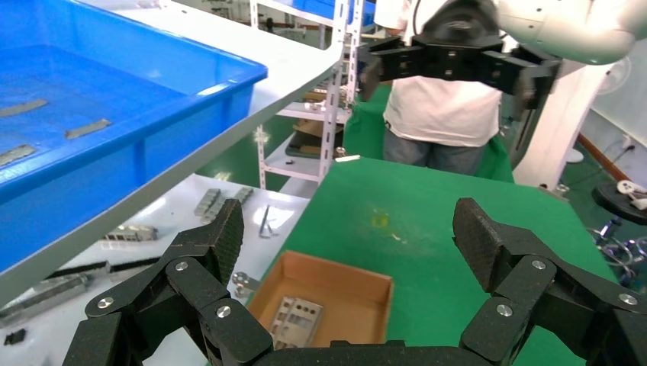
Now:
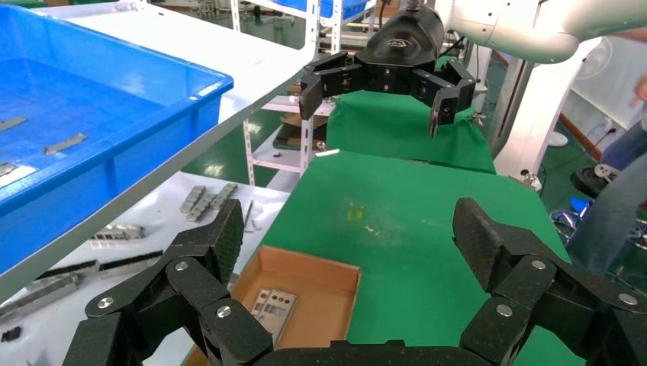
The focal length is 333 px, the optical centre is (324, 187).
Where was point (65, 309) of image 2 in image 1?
[72, 312]
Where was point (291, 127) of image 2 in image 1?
[303, 135]
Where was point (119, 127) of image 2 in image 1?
[145, 115]
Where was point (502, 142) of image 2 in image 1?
[520, 156]
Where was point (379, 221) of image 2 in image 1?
[406, 229]
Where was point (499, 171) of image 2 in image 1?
[520, 183]
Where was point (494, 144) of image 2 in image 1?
[512, 157]
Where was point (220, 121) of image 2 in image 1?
[250, 114]
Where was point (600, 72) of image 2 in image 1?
[618, 89]
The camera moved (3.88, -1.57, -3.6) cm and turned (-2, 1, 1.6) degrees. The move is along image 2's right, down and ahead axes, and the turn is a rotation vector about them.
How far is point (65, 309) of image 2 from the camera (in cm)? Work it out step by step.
In image 1: (72, 312)
Lens distortion: small
With the camera's turn undone = (72, 312) rotated by (2, -1, -1.6) degrees = (70, 307)
Disparity in x = 70 - 65 = 5 px, too small to triangulate
Depth ≈ 64.4 cm
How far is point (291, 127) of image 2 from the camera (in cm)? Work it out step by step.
In image 1: (303, 135)
Lens distortion: small
With the camera's turn undone = (303, 135) rotated by (2, -1, -1.6) degrees = (295, 124)
Disparity in x = 295 - 291 = 4 px, too small to triangulate
Depth ≈ 219.2 cm
